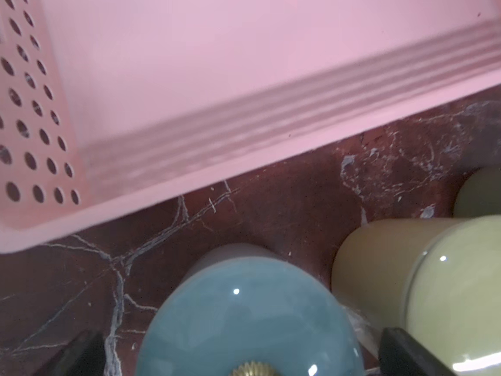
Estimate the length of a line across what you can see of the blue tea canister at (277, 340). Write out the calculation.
Physical span ≈ 6.3 cm
Opposite edges: (142, 340), (357, 340)
Span in the image = 357 − 142 = 215 px
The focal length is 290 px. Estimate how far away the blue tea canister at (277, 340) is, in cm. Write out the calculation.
Depth = focal length × physical span ÷ span in the image = 290 × 6.3 ÷ 215 = 8.5 cm
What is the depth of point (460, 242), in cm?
11.1
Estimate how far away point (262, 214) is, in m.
0.19
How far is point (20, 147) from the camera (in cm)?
13.0
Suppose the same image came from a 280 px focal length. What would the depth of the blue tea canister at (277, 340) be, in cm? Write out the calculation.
Depth = focal length × physical span ÷ span in the image = 280 × 6.3 ÷ 215 = 8.2 cm
